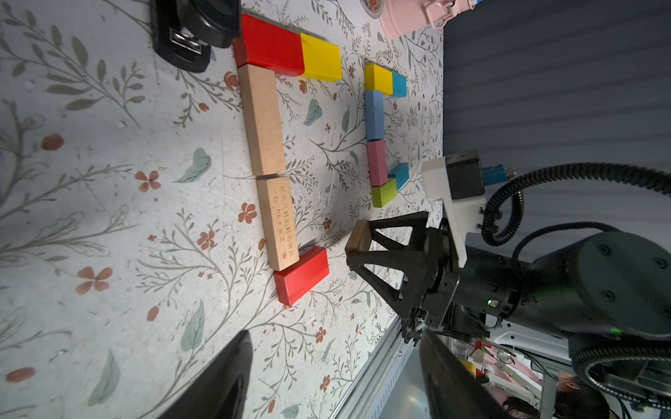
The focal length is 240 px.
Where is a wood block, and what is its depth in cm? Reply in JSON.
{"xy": [276, 207], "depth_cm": 19.6}
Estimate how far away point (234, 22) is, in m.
0.13
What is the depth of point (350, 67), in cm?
29.3
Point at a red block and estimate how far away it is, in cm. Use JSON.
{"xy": [269, 47], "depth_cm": 18.0}
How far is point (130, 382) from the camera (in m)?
0.13
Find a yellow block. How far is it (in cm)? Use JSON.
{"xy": [320, 53], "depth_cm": 22.5}
